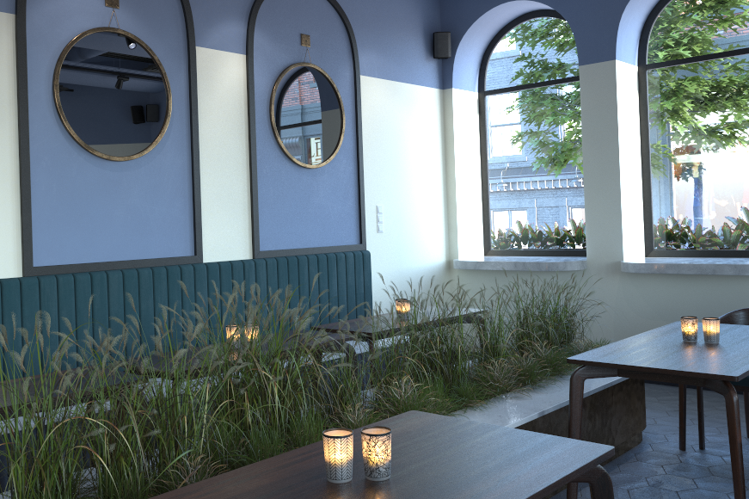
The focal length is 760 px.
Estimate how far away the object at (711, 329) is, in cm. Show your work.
Endpoints: (710, 317), (710, 344)
True size: about 13.4 cm
Size in the image = 344 - 317 = 27 px
Distance = focal length * true size / size in the image = 760 * 13.4 / 27 = 377.2 cm
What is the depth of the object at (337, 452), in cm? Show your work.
Endpoints: (337, 428), (339, 483)
True size: about 14.0 cm
Size in the image = sqrt((339 - 337)^2 + (483 - 428)^2) = 55 px
Distance = focal length * true size / size in the image = 760 * 14.0 / 55 = 193.5 cm
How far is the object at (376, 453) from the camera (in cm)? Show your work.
Endpoints: (376, 426), (376, 481)
True size: about 13.9 cm
Size in the image = 481 - 426 = 55 px
Distance = focal length * true size / size in the image = 760 * 13.9 / 55 = 192.1 cm
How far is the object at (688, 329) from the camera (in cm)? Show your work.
Endpoints: (689, 316), (689, 342)
True size: about 12.7 cm
Size in the image = 342 - 316 = 26 px
Distance = focal length * true size / size in the image = 760 * 12.7 / 26 = 371.2 cm
